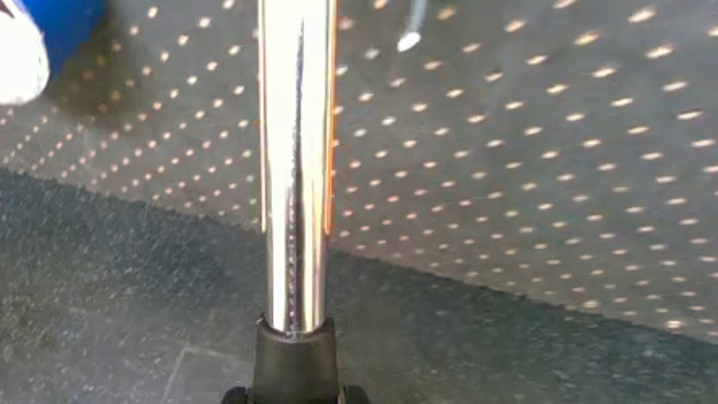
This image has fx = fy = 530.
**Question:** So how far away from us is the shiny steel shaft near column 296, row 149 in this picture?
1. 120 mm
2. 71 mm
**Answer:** 2.

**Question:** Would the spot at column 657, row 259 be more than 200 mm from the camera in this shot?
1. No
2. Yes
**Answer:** 2.

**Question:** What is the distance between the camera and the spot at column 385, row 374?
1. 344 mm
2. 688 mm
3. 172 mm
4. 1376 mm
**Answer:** 1.

